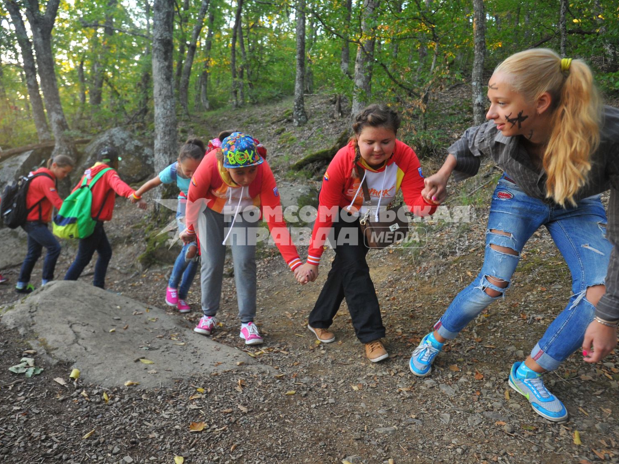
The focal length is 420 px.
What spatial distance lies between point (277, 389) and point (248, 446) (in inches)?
24.6

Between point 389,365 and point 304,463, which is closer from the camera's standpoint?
point 304,463

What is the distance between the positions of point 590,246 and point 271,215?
7.82ft

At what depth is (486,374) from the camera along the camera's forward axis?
10.0 ft

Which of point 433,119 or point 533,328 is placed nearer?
point 533,328

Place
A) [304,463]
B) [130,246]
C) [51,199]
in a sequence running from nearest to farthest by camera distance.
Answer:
[304,463], [51,199], [130,246]

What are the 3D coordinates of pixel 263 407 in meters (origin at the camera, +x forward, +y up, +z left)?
(2.87, -1.20, 0.31)

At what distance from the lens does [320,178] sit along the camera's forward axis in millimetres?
8766

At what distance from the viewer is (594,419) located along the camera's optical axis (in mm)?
2496

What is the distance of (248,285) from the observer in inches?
161

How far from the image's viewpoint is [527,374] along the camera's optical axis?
270 cm

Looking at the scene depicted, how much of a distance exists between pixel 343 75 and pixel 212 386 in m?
7.85

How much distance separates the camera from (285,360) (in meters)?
3.64

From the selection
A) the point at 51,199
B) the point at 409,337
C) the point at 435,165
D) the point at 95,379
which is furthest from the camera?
the point at 435,165

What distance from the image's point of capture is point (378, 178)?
10.8 feet

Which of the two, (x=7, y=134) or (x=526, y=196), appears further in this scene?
(x=7, y=134)

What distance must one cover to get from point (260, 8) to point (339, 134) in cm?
1019

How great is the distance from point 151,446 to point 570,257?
272 cm

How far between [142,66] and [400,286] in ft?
45.5

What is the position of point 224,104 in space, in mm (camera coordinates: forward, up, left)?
(20297, 6226, 4122)

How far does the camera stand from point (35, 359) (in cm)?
320

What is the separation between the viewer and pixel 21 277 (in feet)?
21.3

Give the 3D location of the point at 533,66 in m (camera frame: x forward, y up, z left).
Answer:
(2.01, 0.81, -1.09)
